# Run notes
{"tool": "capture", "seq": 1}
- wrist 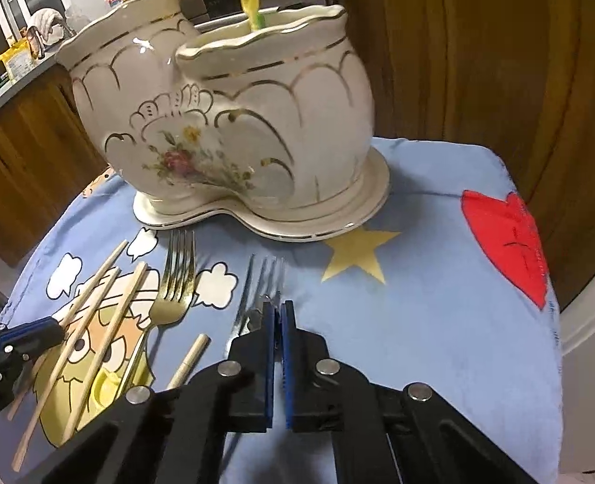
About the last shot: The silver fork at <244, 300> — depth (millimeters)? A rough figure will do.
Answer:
Close to 154 mm.
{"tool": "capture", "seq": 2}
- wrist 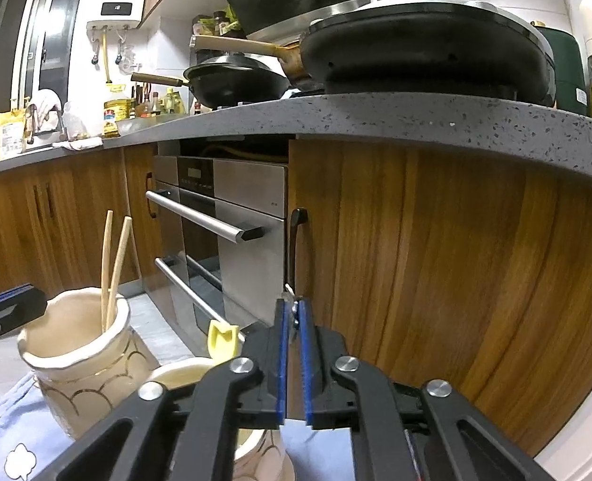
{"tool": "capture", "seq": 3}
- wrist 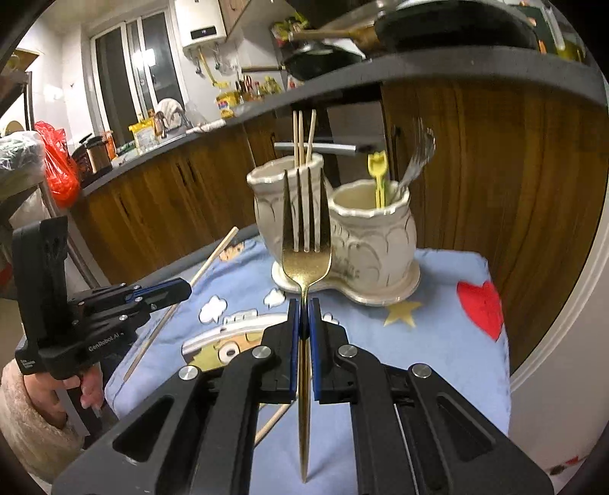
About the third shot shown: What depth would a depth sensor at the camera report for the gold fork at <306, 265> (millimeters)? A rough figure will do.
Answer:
About 138 mm.
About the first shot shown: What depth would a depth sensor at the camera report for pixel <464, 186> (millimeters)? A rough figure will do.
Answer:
171 mm, roughly.
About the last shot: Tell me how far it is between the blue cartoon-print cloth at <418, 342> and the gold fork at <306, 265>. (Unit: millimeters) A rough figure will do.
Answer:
Just about 147 mm.
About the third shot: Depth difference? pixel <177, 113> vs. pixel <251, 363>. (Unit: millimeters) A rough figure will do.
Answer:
1212 mm more distance.
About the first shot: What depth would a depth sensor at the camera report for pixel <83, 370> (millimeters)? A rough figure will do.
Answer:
Depth: 136 mm.
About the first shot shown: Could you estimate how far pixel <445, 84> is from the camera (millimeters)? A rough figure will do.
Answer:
Roughly 269 mm from the viewpoint.
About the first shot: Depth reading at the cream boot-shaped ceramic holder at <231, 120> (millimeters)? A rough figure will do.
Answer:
About 104 mm from the camera.
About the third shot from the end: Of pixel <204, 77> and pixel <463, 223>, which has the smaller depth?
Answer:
It's pixel <204, 77>.
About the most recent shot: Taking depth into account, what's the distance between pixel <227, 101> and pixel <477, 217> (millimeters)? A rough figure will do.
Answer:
That's roughly 1666 mm.
